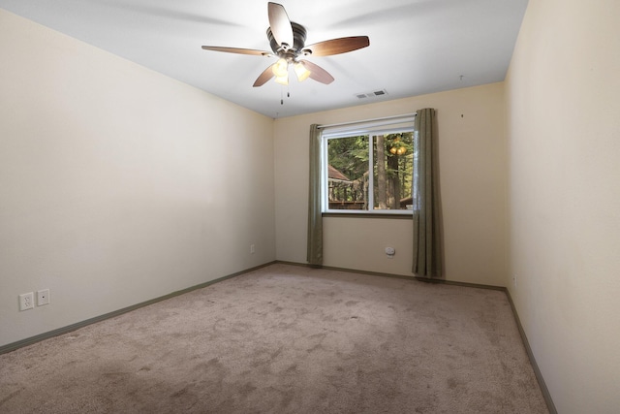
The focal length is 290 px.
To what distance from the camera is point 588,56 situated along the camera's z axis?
1.03m

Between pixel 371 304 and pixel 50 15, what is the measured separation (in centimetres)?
365

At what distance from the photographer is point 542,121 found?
5.42 ft

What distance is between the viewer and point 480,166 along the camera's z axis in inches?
138

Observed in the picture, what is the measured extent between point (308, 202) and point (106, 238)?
2713 millimetres

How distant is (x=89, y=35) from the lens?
7.92 feet

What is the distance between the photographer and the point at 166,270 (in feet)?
10.6

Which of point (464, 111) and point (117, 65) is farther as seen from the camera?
point (464, 111)

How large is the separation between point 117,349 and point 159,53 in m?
2.56

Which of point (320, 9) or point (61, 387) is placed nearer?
point (61, 387)

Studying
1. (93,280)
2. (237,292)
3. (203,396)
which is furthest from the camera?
(237,292)

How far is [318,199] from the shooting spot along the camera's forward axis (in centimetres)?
446

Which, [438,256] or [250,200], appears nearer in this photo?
[438,256]

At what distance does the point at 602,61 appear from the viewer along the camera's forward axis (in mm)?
929

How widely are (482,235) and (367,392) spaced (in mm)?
2680

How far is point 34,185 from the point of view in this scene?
7.32 ft

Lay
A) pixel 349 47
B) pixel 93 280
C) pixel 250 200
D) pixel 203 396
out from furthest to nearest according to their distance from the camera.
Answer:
1. pixel 250 200
2. pixel 93 280
3. pixel 349 47
4. pixel 203 396

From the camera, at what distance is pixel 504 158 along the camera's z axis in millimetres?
3359

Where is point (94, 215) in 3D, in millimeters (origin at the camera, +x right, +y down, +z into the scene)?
(-1936, 78, 2594)

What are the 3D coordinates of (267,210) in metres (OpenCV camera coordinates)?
(-0.70, 0.06, 4.82)

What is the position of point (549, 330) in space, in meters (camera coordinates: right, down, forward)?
(1.25, 0.64, 1.51)

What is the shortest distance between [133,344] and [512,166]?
362 centimetres

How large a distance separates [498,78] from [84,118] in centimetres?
423
